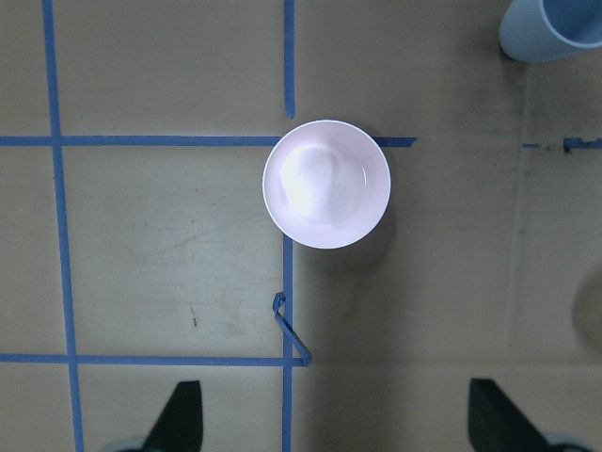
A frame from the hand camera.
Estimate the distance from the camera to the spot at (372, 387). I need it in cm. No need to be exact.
Approximately 49cm.
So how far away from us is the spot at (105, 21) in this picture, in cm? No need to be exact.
Approximately 43cm.
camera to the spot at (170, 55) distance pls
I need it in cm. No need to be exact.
Approximately 43cm.
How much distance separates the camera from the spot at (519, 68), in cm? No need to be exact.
Approximately 43cm.
